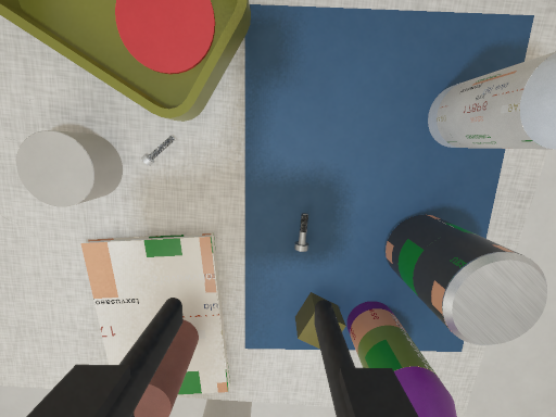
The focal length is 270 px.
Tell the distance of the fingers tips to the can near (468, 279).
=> 14.9 cm.
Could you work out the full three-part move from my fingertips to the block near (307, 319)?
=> 4.9 cm right; 7.4 cm down; 10.3 cm forward.
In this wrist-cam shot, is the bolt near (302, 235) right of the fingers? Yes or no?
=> Yes.
